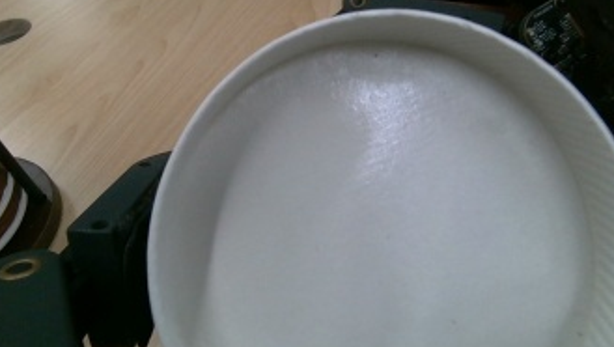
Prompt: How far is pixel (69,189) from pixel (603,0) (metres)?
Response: 0.28 metres.

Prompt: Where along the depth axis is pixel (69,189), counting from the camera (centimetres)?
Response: 26 centimetres.

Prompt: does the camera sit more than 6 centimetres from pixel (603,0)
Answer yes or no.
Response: Yes.

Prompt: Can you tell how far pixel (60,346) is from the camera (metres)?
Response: 0.05 metres.

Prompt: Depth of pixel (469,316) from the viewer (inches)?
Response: 3 inches.

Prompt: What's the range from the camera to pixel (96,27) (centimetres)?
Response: 38 centimetres.

